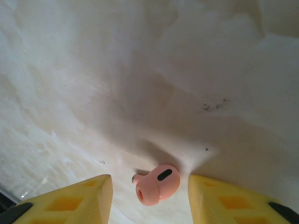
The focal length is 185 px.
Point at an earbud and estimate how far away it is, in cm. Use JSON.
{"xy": [158, 183], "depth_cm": 8.5}
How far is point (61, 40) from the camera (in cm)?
8.9
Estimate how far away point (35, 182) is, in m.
0.205
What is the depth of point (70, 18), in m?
0.080
